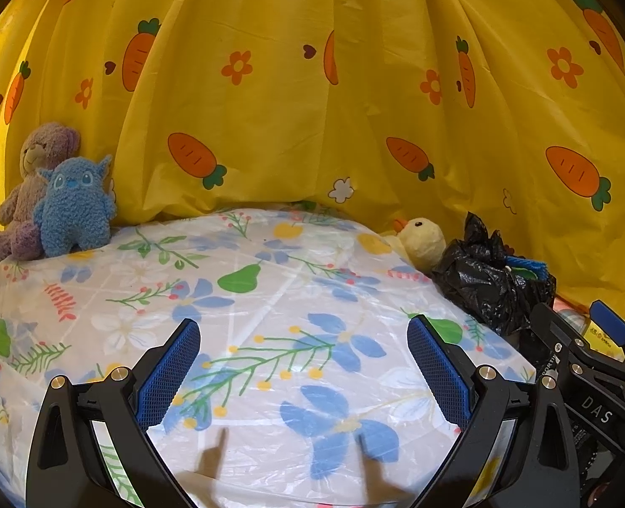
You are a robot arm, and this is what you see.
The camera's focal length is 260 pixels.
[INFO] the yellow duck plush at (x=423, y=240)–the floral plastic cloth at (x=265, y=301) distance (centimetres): 41.6
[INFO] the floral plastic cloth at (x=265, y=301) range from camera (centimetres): 33.1
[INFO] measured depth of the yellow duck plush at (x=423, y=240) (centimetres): 57.1
